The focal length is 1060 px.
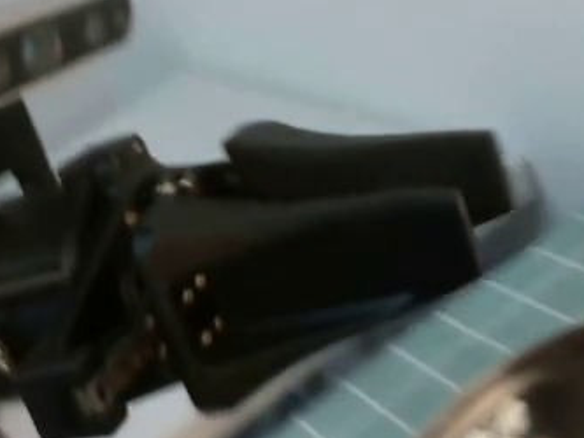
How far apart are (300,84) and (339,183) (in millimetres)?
743

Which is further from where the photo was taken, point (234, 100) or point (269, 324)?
point (234, 100)

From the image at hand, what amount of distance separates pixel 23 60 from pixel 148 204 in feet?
0.183

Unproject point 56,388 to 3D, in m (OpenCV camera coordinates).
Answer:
(-0.056, 0.040, 0.248)

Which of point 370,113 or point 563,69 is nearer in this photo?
point 563,69

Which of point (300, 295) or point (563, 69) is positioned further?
point (563, 69)

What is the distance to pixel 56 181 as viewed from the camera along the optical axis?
0.279m

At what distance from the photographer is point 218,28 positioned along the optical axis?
1.052 m

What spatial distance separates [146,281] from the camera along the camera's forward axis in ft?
0.821

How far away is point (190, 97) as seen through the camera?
44.51 inches

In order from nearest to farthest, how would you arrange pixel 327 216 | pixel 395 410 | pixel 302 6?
1. pixel 327 216
2. pixel 395 410
3. pixel 302 6

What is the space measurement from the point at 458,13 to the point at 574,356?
0.362m

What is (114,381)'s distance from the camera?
0.256m

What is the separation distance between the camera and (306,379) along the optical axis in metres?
0.692

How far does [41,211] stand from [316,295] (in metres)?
0.078

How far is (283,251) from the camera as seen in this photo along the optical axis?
0.802ft

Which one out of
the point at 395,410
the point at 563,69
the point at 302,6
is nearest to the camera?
the point at 395,410

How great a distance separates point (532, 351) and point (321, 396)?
0.700 feet

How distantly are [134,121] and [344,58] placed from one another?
307 millimetres

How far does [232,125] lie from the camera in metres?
1.041

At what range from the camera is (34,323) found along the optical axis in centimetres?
26.4

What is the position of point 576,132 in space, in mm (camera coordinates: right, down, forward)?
(198, -61, 779)

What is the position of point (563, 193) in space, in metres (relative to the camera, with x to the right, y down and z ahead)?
(0.183, -0.017, 0.749)
